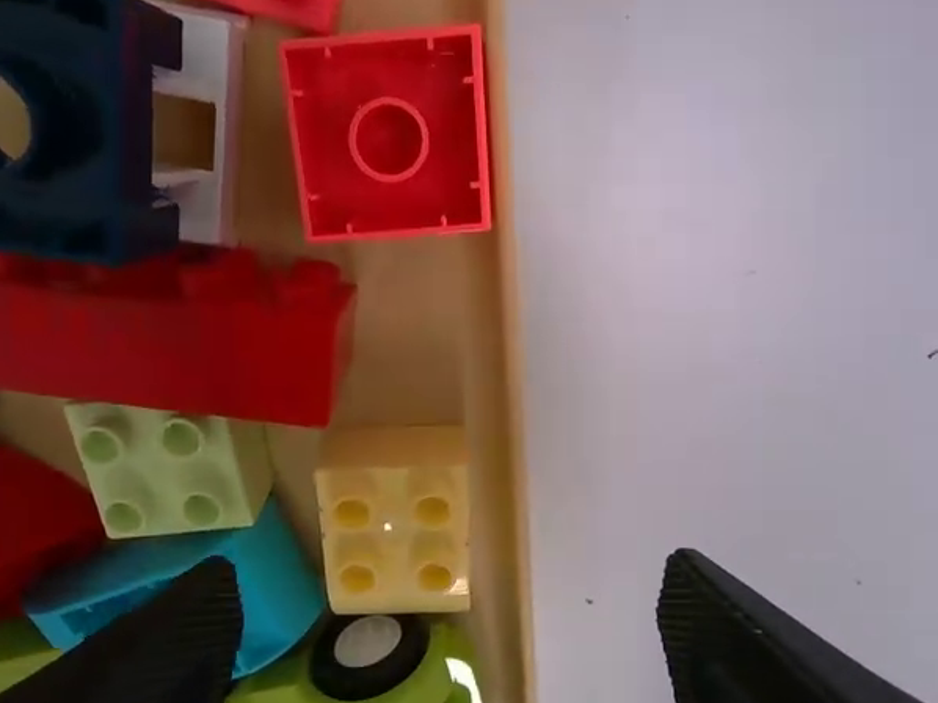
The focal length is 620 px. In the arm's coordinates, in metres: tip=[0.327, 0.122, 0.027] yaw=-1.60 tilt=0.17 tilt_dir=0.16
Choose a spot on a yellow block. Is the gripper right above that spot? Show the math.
Yellow block: at (392, 524)
Where the gripper would land: (457, 484)
Error right in the picture ≈ -0.014 m
Error up in the picture ≈ -0.009 m
Picture right, in the arm's axes = (cos(yaw), sin(yaw)) = (cos(-1.60), sin(-1.60)) = (-0.029, -1.000)
Picture up, in the arm's axes = (-sin(yaw), cos(yaw)) = (1.000, -0.029)
Move = error right × picture right + error up × picture up = -0.014 × (-0.029, -1.000) + (-0.009) × (1.000, -0.029) = (-0.009, 0.014) m
Goal = tip + move = (0.327, 0.122) + (-0.009, 0.014) = (0.318, 0.136) m
Length of the move = √((-0.009)² + 0.014²) = 0.017 m
Lined up (within 0.02 m)? 0.017 < 0.02, so yes
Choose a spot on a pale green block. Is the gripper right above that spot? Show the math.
Pale green block: at (170, 469)
Where the gripper would land: (457, 484)
Error right in the picture ≈ -0.059 m
Error up in the picture ≈ 0.004 m
Picture right, in the arm's axes = (cos(yaw), sin(yaw)) = (cos(-1.60), sin(-1.60)) = (-0.029, -1.000)
Picture up, in the arm's axes = (-sin(yaw), cos(yaw)) = (1.000, -0.029)
Move = error right × picture right + error up × picture up = -0.059 × (-0.029, -1.000) + 0.004 × (1.000, -0.029) = (0.006, 0.059) m
Goal = tip + move = (0.327, 0.122) + (0.006, 0.059) = (0.333, 0.181) m
Length of the move = √(0.006² + 0.059²) = 0.059 m
Lined up (within 0.02 m)? 0.059 ≥ 0.02, so no
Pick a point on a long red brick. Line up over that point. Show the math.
Long red brick: at (146, 336)
Where the gripper would land: (457, 484)
Error right in the picture ≈ -0.052 m
Error up in the picture ≈ 0.035 m
Picture right, in the arm's axes = (cos(yaw), sin(yaw)) = (cos(-1.60), sin(-1.60)) = (-0.029, -1.000)
Picture up, in the arm's axes = (-sin(yaw), cos(yaw)) = (1.000, -0.029)
Move = error right × picture right + error up × picture up = -0.052 × (-0.029, -1.000) + 0.035 × (1.000, -0.029) = (0.037, 0.051) m
Goal = tip + move = (0.327, 0.122) + (0.037, 0.051) = (0.364, 0.173) m
Length of the move = √(0.037² + 0.051²) = 0.063 m
Lined up already (within 0.02 m)? 0.063 ≥ 0.02, so no
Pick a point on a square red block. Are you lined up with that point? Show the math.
Square red block: at (389, 132)
Where the gripper would land: (457, 484)
Error right in the picture ≈ -0.011 m
Error up in the picture ≈ 0.069 m
Picture right, in the arm's axes = (cos(yaw), sin(yaw)) = (cos(-1.60), sin(-1.60)) = (-0.029, -1.000)
Picture up, in the arm's axes = (-sin(yaw), cos(yaw)) = (1.000, -0.029)
Move = error right × picture right + error up × picture up = -0.011 × (-0.029, -1.000) + 0.069 × (1.000, -0.029) = (0.069, 0.009) m
Goal = tip + move = (0.327, 0.122) + (0.069, 0.009) = (0.396, 0.131) m
Length of the move = √(0.069² + 0.009²) = 0.070 m
Lined up (within 0.02 m)? 0.070 ≥ 0.02, so no
